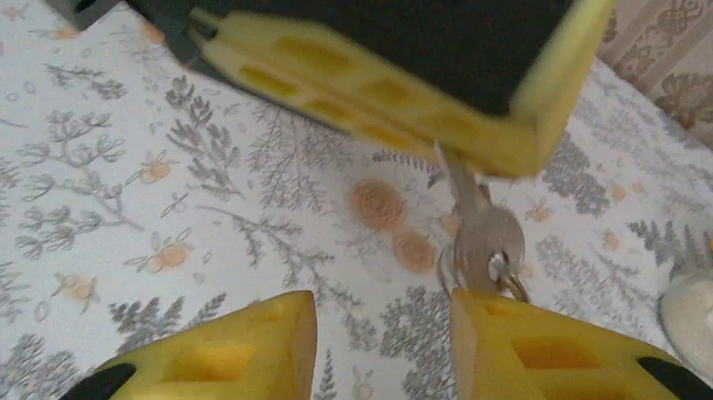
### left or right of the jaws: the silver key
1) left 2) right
2) right

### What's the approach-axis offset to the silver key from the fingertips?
0.8 cm

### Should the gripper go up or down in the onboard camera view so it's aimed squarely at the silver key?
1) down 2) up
2) up

